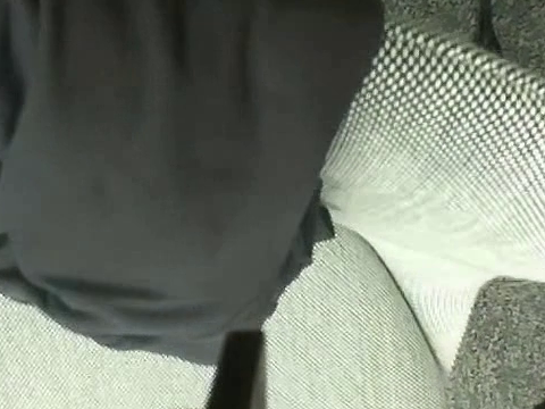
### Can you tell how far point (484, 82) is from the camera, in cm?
20.5

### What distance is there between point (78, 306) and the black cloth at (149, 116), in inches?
3.0

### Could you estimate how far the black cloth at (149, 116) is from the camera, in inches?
7.2

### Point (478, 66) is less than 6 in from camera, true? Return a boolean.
false

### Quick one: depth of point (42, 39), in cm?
16.6

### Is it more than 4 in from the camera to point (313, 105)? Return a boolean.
true

